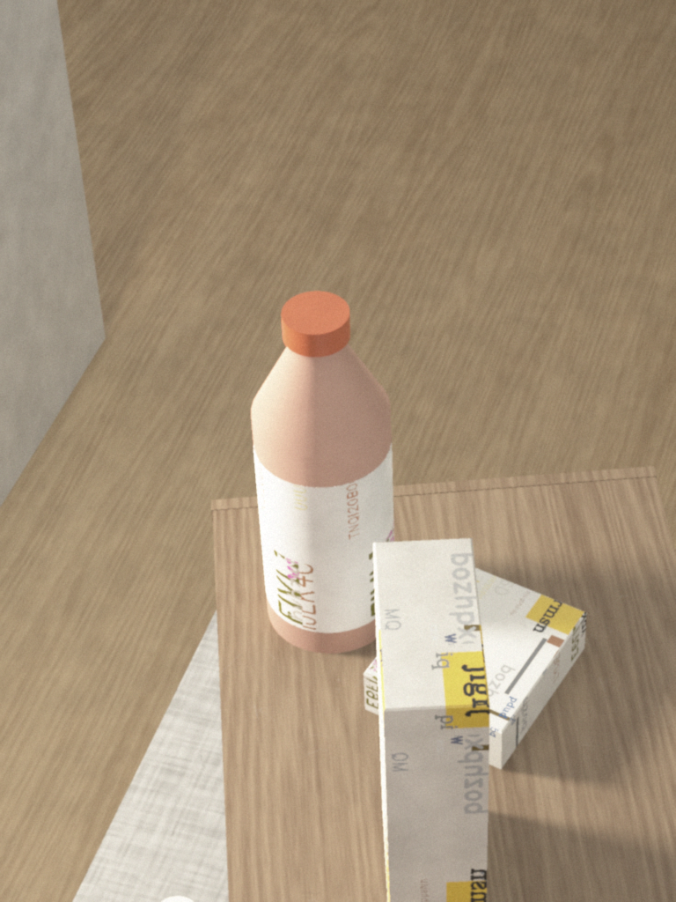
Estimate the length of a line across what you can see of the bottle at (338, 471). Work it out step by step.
Physical size ≈ 6.3 cm
Edge pixels: (256, 474), (392, 470)
Apparent size = √((392 - 256)² + (474 - 470)²) = 136 px
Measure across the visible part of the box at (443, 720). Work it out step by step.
Physical size ≈ 4.1 cm
Edge pixels: (379, 723), (488, 719)
Apparent size = √((488 - 379)² + (723 - 719)²) = 109 px
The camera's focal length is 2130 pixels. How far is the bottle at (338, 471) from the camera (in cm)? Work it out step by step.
Depth = focal length · physical size / apparent size = 2130 · 6.3 / 136 = 98.7 cm
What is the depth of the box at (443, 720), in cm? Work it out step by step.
Depth = focal length · physical size / apparent size = 2130 · 4.1 / 109 = 80.1 cm
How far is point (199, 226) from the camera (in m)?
3.699
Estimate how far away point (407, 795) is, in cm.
81.8
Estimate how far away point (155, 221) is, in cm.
371.5
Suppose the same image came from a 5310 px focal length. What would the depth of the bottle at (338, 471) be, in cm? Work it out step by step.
Depth = focal length · physical size / apparent size = 5310 · 6.3 / 136 = 246.0 cm
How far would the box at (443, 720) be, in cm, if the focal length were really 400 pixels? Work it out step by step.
Depth = focal length · physical size / apparent size = 400 · 4.1 / 109 = 15.0 cm
